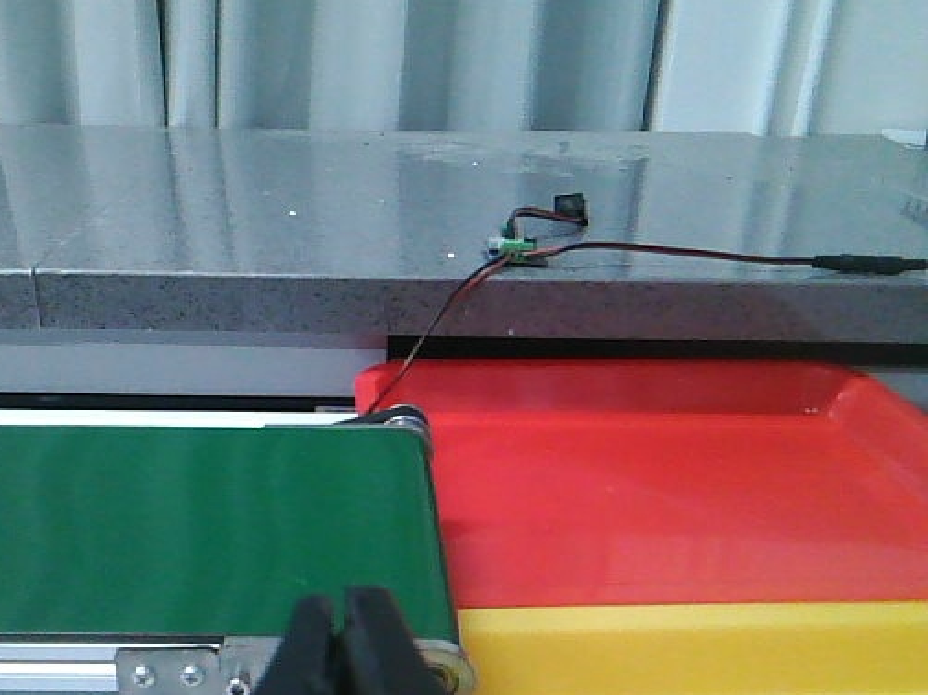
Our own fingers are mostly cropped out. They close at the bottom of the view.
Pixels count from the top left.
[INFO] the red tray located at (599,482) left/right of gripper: right
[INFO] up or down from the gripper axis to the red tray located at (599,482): down
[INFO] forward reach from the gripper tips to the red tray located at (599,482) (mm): 374
